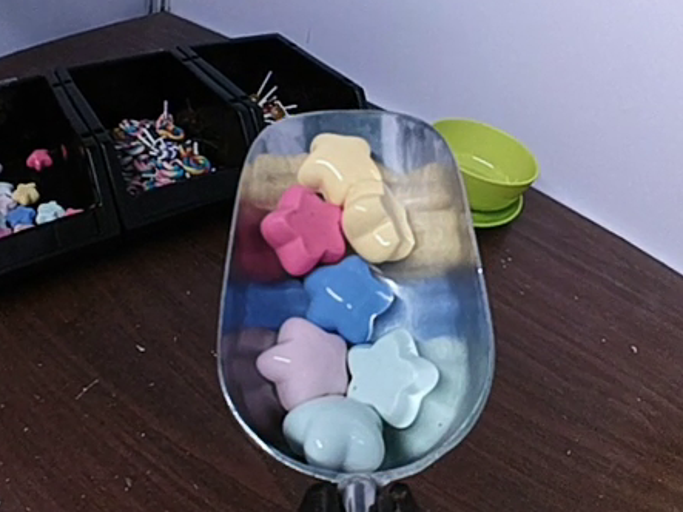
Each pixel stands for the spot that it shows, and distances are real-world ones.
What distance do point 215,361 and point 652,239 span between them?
47.0 centimetres

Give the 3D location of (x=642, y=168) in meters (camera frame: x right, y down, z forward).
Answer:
(0.315, -0.088, 0.480)

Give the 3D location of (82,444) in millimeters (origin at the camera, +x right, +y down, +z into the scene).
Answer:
(-142, 105, 251)

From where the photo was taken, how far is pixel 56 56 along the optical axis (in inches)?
22.53

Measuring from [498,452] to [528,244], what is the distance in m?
0.226

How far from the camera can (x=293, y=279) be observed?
132mm

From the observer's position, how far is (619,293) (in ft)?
1.443

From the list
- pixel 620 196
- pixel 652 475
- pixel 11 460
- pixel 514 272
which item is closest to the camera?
pixel 11 460

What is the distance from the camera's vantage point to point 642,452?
0.313 metres

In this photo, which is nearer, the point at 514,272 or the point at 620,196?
the point at 514,272

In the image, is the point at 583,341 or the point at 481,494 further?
the point at 583,341

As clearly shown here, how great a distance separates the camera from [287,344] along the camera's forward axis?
120 millimetres

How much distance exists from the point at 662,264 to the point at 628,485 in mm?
290

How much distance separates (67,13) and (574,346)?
0.785 metres

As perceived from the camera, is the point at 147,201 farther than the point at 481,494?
Yes

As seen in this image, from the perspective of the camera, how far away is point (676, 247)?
0.493m

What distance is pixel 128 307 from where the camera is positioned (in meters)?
0.327

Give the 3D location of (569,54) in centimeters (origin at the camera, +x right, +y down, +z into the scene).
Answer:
(23.3, -20.3, 47.1)

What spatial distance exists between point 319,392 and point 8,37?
0.744 metres

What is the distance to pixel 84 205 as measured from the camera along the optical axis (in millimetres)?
362

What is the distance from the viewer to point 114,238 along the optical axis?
331 millimetres

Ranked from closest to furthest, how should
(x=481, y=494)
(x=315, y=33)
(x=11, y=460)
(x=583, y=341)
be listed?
(x=11, y=460), (x=481, y=494), (x=583, y=341), (x=315, y=33)

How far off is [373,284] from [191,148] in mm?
352
